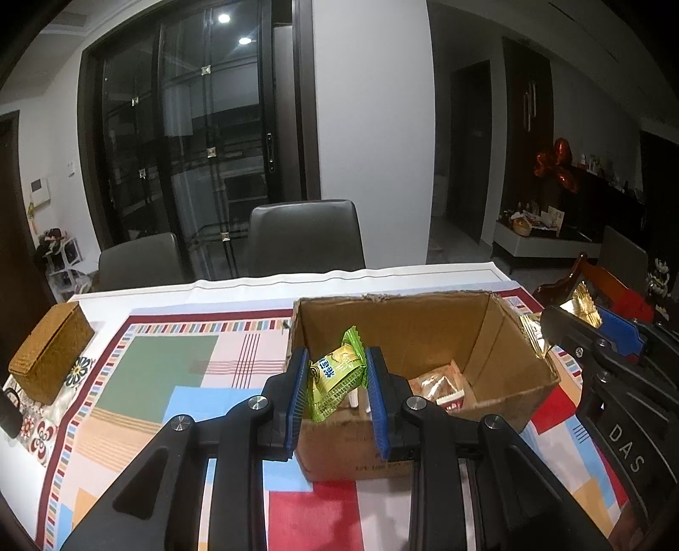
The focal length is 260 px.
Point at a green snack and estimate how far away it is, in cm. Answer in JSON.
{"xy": [337, 377], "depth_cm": 11.1}
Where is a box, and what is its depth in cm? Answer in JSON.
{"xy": [501, 326], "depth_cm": 25.2}
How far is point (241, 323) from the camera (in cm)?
47.6
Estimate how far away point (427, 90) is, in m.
0.957
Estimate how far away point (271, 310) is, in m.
0.510
